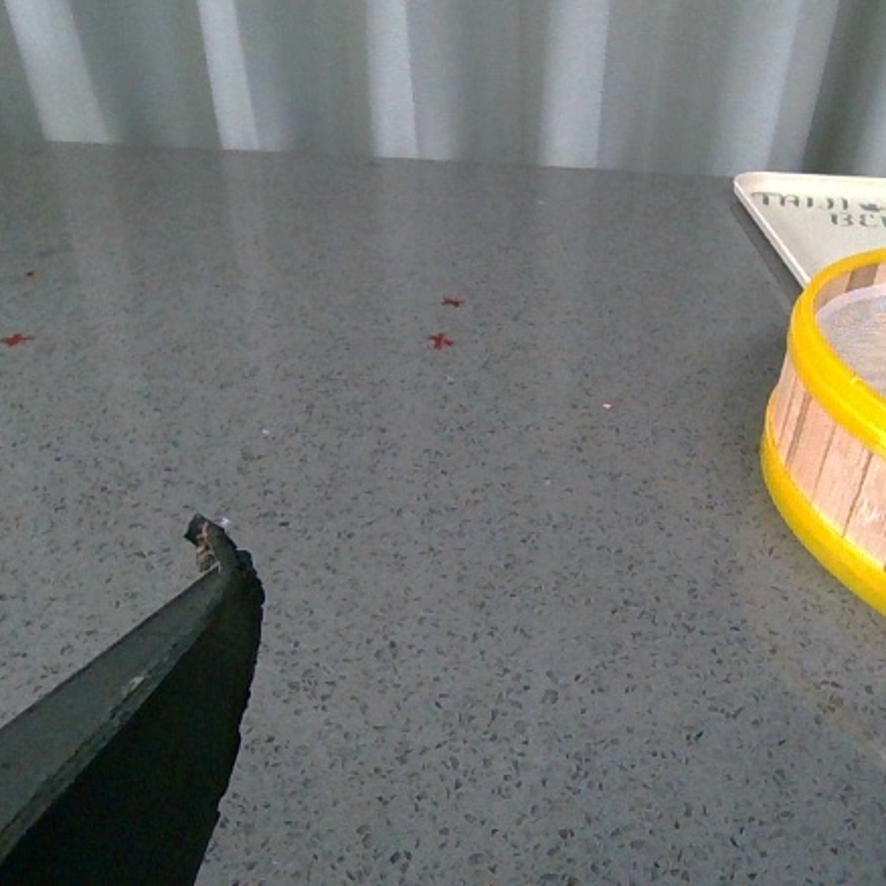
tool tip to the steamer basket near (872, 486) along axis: 12.8cm
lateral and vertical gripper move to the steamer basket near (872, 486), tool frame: 10.2cm right; 7.6cm down
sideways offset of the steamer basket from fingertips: 10.2cm right
